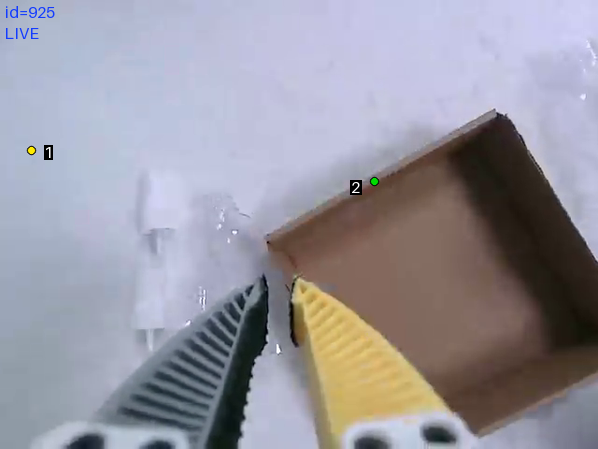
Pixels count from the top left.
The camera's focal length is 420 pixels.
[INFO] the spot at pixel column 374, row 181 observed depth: 25.4 cm
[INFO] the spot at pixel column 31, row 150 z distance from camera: 31.8 cm
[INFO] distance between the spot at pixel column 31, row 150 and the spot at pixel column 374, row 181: 25.6 cm
